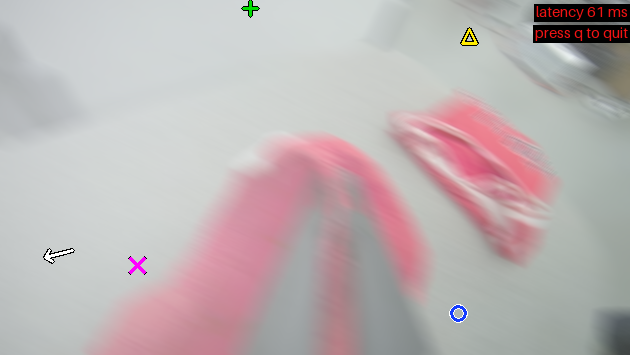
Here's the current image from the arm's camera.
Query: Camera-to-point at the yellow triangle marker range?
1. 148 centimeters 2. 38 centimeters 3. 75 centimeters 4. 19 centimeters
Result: 1. 148 centimeters
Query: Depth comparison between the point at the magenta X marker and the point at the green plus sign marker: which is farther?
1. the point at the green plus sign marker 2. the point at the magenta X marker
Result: 1. the point at the green plus sign marker
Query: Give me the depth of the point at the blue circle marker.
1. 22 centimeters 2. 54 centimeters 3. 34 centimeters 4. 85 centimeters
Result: 1. 22 centimeters
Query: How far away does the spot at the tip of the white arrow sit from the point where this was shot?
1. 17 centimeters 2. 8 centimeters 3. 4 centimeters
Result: 1. 17 centimeters
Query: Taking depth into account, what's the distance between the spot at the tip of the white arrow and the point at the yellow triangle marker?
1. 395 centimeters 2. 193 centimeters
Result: 2. 193 centimeters
